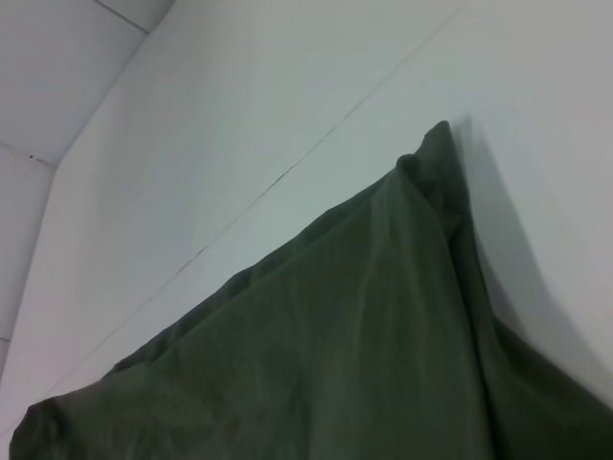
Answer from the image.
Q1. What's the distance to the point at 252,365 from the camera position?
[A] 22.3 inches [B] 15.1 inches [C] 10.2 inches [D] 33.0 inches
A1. B

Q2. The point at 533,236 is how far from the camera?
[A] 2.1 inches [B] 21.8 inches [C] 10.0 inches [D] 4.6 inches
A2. C

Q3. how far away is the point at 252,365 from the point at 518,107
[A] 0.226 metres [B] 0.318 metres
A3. A

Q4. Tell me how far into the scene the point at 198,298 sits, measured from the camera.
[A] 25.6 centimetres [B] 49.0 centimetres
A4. B

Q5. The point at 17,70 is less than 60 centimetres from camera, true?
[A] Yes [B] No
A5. B

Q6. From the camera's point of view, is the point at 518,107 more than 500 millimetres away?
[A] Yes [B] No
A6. B

